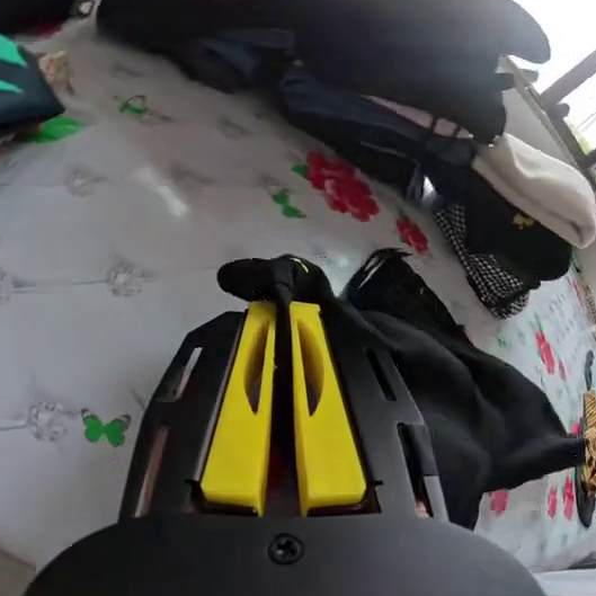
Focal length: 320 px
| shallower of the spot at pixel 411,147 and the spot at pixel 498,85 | spot at pixel 498,85 |
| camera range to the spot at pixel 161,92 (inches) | 16.4 |
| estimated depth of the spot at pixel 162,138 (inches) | 15.0 |
